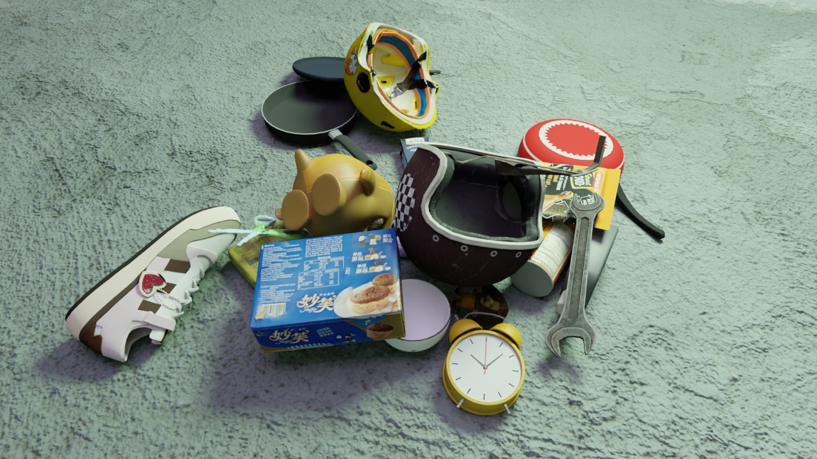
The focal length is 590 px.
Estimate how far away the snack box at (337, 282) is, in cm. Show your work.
Edge pixels: (252, 301), (401, 284)
Real size across the view ≈ 21.4 cm
Size in pixels = √((401 − 252)² + (301 − 284)²) = 150 px
Distance from the camera = focal length × real size ÷ size in pixels = 590 × 21.4 ÷ 150 = 84.2 cm
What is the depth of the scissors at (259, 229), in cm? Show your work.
Edge pixels: (208, 230), (305, 235)
Real size across the view ≈ 15.2 cm
Size in pixels = √((305 − 208)² + (235 − 230)²) = 97 px
Distance from the camera = focal length × real size ÷ size in pixels = 590 × 15.2 ÷ 97 = 92.5 cm
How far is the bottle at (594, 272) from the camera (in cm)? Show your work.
Edge pixels: (603, 229), (559, 314)
Real size across the view ≈ 15.2 cm
Size in pixels = √((603 − 559)² + (314 − 229)²) = 96 px
Distance from the camera = focal length × real size ÷ size in pixels = 590 × 15.2 ÷ 96 = 93.4 cm
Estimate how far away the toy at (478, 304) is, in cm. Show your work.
Edge pixels: (451, 308), (509, 308)
Real size across the view ≈ 8.9 cm
Size in pixels = 509 − 451 = 58 px
Distance from the camera = focal length × real size ÷ size in pixels = 590 × 8.9 ÷ 58 = 90.5 cm
